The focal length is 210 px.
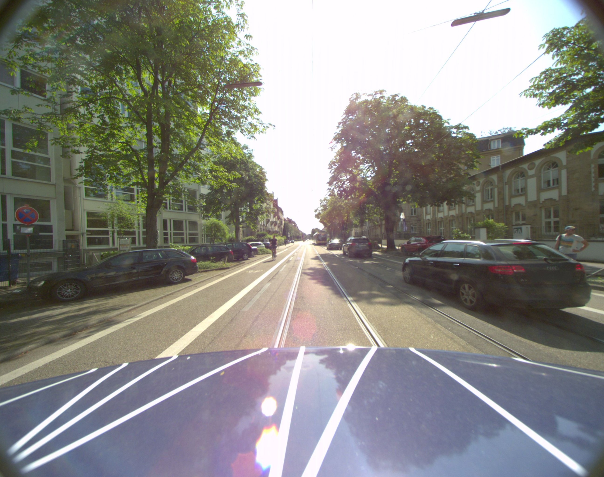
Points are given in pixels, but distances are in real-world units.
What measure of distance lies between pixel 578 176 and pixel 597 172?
4.45m

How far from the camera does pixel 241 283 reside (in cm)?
857

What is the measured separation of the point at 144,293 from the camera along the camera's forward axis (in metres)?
7.55

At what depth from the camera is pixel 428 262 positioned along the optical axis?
5700 mm

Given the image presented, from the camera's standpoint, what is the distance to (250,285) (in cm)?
807

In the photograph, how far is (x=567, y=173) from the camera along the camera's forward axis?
15.3m

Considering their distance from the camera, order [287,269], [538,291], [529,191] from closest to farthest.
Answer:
1. [538,291]
2. [287,269]
3. [529,191]

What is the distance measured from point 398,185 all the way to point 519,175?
39.4ft

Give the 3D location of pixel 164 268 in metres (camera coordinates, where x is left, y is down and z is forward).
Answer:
(5.25, 1.03, 8.03)

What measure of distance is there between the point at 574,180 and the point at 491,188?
7.25 meters

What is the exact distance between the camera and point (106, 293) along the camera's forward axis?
686 centimetres

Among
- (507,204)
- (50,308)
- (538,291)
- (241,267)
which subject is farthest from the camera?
(507,204)

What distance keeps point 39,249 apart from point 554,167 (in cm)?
3233

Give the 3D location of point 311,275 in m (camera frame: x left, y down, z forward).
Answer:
(-0.38, 1.59, 9.87)

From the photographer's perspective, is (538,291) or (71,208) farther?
(71,208)

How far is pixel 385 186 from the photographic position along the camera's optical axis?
2224 cm

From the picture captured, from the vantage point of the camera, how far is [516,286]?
3.42 meters

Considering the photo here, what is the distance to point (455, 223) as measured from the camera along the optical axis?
27678mm

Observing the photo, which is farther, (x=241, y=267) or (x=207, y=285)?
(x=241, y=267)

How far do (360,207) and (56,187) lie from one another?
109 ft

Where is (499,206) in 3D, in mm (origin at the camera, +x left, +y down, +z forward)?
(-19285, -3409, 20823)

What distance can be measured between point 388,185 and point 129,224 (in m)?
23.1

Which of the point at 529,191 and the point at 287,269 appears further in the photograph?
the point at 529,191
